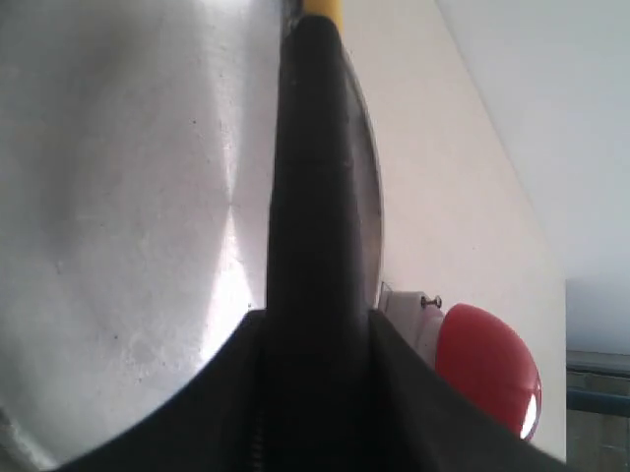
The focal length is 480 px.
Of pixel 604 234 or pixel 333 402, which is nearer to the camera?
pixel 333 402

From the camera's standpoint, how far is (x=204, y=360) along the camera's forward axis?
0.559 feet

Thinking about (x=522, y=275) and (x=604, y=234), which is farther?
(x=604, y=234)

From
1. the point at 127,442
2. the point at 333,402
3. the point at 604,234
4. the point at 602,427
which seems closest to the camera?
the point at 127,442

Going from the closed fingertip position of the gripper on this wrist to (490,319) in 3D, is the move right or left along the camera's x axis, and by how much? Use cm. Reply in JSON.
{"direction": "right", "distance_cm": 10.1}

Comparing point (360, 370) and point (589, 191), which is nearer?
point (360, 370)

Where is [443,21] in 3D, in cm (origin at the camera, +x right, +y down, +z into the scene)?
(11.3, -16.8, 42.4)

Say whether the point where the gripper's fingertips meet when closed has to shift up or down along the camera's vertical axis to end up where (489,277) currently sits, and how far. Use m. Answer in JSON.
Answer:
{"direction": "down", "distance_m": 0.032}

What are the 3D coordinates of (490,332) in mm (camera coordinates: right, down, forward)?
(98, 66, 269)

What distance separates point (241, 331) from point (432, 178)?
0.301 m

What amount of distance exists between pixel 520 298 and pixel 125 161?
21.74 inches

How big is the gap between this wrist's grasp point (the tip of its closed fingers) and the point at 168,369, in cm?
6.5

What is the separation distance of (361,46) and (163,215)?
18.5 cm

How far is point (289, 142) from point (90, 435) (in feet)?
0.326

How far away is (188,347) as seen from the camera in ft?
0.542

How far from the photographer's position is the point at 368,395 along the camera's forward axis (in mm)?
89

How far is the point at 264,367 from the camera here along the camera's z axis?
91 mm

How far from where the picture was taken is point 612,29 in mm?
390

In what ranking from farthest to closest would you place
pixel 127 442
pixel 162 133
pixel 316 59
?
pixel 162 133
pixel 316 59
pixel 127 442

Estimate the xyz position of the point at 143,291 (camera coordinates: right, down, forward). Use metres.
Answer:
(-0.053, 0.024, 0.152)

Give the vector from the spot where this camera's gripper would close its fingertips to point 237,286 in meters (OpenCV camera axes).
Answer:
(-0.031, -0.004, 0.068)

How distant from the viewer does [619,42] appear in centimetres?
39.9

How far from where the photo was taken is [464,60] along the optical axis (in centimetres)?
46.5

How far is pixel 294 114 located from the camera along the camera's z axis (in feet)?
0.358

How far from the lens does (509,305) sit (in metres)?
0.548

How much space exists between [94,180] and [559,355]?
0.833 metres

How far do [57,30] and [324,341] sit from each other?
0.350ft
